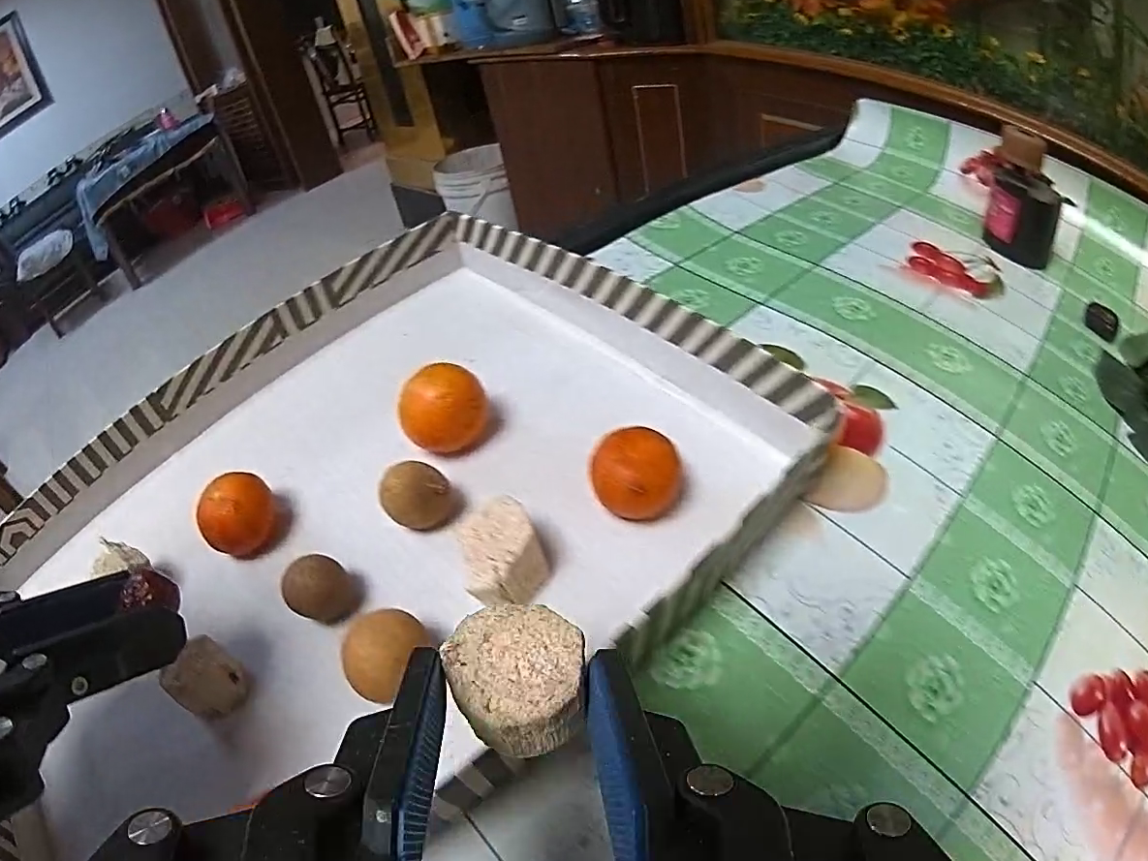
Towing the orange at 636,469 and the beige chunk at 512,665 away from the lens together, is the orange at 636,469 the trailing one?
no

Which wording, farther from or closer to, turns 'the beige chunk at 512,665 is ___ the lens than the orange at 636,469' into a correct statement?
closer to

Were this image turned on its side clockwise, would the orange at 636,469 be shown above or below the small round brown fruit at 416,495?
below

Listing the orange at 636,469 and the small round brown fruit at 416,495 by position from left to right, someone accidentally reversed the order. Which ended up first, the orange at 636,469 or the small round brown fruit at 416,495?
the orange

